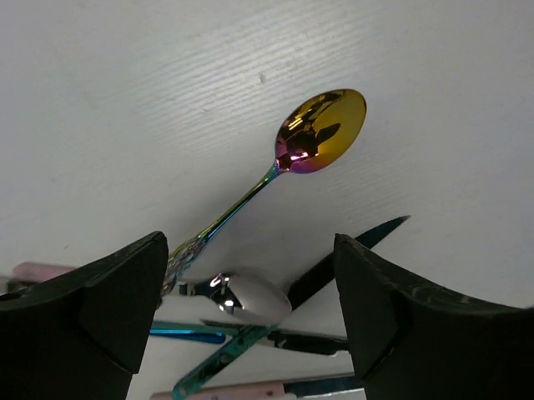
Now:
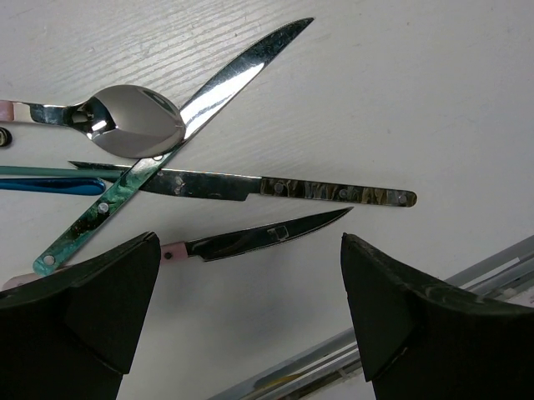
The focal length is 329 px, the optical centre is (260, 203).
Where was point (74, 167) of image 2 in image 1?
[204, 324]
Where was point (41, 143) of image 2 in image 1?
[181, 306]
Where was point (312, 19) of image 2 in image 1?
[407, 218]
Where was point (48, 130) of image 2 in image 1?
[188, 297]
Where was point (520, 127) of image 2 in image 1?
out of view
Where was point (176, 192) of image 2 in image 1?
[279, 346]
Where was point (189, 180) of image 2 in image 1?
[291, 338]
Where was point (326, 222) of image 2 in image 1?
hidden
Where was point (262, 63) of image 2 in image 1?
hidden
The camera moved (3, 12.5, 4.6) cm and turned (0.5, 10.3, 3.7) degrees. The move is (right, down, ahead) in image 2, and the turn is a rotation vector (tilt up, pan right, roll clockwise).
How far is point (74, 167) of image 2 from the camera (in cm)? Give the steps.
Same point in image 1: (204, 324)
Lens distortion: small
Corrected for the turn = (204, 324) rotated by (-0.5, -10.3, -3.7) degrees = (149, 339)
Disparity in y = 339 - 167 = 172 px
Pixels from centre = 339 - 203 = 136 px
Depth = (focal length · move down - pixels from centre · move ahead) / disparity = (329 · 12.5 - 136 · 4.6) / 172 = (4112.5 - 625.6) / 172 = 3486.9 / 172 = 20.3 cm
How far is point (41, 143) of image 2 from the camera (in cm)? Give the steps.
Same point in image 1: (181, 306)
Lens distortion: small
Corrected for the turn = (181, 306) rotated by (-0.5, -10.3, -3.7) degrees = (122, 323)
Disparity in y = 323 - 143 = 180 px
Pixels from centre = 323 - 203 = 120 px
Depth = (focal length · move down - pixels from centre · move ahead) / disparity = (329 · 12.5 - 120 · 4.6) / 180 = (4112.5 - 552) / 180 = 3560.5 / 180 = 19.8 cm
